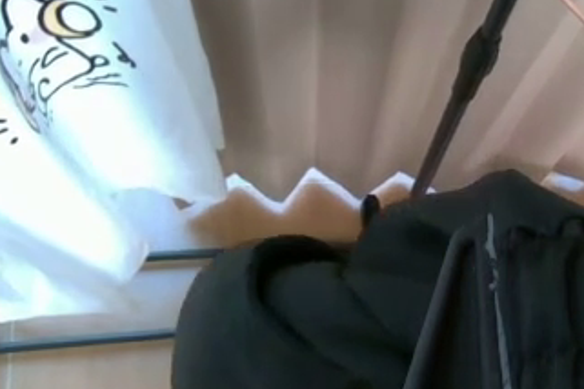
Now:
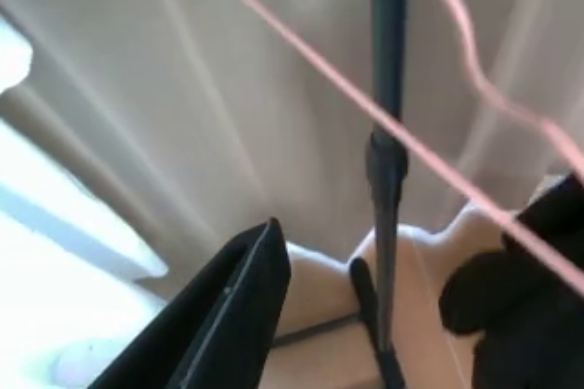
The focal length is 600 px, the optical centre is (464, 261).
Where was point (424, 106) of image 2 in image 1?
hidden
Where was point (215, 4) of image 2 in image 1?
out of view
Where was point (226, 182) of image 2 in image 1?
[297, 82]
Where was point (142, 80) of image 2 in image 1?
out of view
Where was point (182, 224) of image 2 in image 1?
[252, 106]
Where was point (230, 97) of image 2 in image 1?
[332, 3]
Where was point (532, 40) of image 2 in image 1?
out of view
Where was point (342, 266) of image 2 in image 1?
[356, 200]
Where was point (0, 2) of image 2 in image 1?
out of view
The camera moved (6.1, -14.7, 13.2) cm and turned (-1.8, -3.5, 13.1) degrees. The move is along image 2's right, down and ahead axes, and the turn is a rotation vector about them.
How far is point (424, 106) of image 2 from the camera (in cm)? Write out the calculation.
Same point in image 1: hidden, so can't triangulate
Depth by eye ~ 82.8 cm
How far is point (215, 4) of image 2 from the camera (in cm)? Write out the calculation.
Same point in image 1: out of view, so can't triangulate
Depth by eye ~ 54.8 cm
